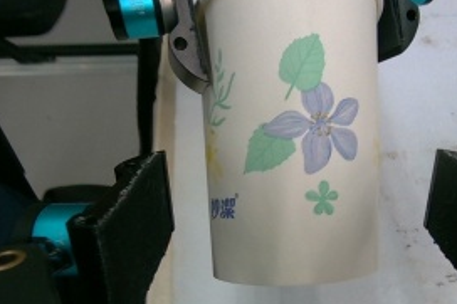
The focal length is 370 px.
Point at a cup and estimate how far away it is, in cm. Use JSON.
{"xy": [293, 143], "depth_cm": 9.2}
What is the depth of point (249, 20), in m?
0.094
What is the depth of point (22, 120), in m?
1.150
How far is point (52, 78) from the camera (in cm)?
127.0
